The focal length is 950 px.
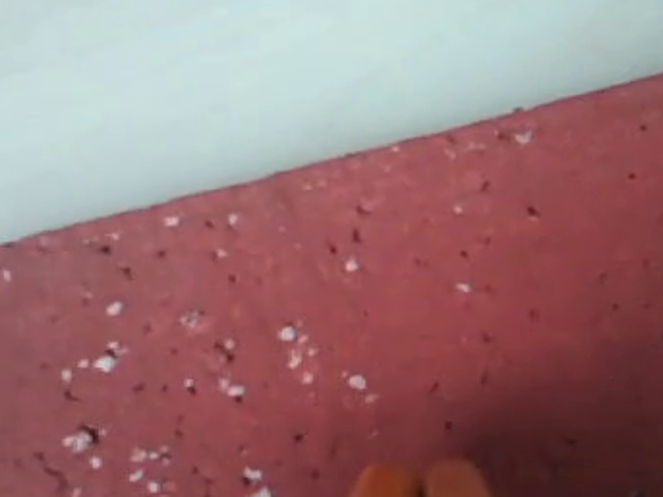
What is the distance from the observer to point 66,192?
0.695 feet

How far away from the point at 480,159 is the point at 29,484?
0.08 metres

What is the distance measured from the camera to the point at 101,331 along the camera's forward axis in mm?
141

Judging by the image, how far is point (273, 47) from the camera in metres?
0.21

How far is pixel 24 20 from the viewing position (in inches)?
8.56

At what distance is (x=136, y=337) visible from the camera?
0.14 metres

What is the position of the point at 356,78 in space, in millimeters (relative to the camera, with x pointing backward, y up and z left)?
(-210, 37, -6)

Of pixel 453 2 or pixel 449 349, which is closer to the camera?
pixel 449 349

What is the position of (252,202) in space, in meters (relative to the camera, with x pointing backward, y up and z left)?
(-0.141, 0.007, 0.012)

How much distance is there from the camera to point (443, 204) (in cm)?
13.3

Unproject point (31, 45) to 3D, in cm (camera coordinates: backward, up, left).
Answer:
(-21.7, 4.4, 6.5)

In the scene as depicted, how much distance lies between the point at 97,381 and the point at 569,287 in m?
0.07

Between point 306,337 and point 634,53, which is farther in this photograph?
point 634,53

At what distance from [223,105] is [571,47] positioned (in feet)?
0.25

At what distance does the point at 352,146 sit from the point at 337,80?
0.01 m

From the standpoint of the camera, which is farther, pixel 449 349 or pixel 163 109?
pixel 163 109

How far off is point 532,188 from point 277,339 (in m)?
0.04

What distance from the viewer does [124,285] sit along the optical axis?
14.2cm

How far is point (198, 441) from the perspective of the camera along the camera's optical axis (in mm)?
138

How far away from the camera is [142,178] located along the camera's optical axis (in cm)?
21.1
